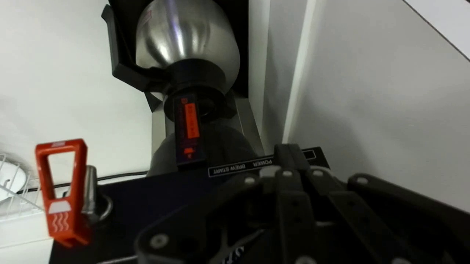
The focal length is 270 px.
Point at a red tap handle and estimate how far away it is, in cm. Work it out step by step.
Position in the image: (70, 198)
Opposite edges: (59, 141), (73, 246)
Size in the image = sqrt((73 - 59)^2 + (246 - 141)^2) = 106 px
True size ≈ 6.6 cm
Distance = focal length * true size / size in the image = 270 * 6.6 / 106 = 16.8 cm
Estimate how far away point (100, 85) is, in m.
0.55
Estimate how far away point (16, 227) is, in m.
0.74
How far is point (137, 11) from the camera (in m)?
0.43
